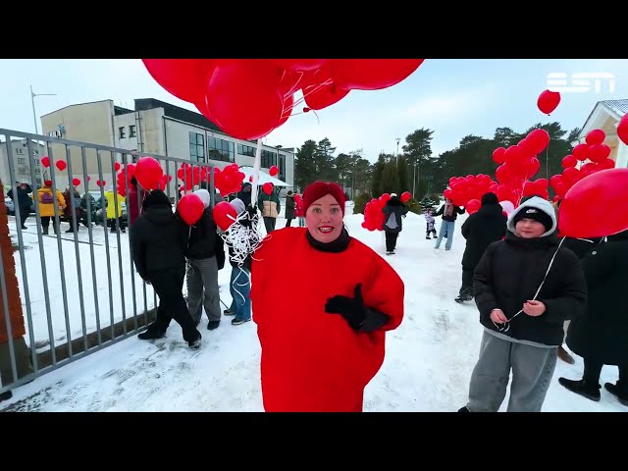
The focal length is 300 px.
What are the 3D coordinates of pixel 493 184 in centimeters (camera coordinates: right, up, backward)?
(431, 122, -714)

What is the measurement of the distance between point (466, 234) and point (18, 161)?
530 cm

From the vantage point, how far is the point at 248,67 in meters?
1.15

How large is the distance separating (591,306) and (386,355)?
179 cm

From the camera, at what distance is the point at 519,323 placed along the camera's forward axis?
1.91m

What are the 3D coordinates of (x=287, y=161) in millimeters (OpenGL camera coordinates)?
(-3439, 9799, -39188)

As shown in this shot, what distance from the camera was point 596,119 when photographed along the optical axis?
11086 millimetres

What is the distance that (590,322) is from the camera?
2.37 meters

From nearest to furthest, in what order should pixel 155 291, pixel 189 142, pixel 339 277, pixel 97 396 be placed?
pixel 339 277, pixel 97 396, pixel 155 291, pixel 189 142

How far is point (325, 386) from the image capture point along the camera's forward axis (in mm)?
1477

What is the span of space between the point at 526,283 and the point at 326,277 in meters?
1.40

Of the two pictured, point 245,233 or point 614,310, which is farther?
point 614,310

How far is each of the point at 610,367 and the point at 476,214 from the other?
7.21 feet

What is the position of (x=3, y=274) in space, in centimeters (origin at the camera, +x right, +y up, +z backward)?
(-243, -30, -232)

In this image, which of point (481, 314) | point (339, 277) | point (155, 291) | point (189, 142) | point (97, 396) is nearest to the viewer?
point (339, 277)

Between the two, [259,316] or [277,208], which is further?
[277,208]

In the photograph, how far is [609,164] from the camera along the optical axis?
5.55 m

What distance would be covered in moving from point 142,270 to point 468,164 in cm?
4127

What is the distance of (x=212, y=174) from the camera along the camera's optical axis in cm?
424

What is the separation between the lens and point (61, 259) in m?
2.71

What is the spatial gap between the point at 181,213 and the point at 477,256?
13.4ft

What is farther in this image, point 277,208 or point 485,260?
point 277,208

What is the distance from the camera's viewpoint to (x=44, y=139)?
7.72ft
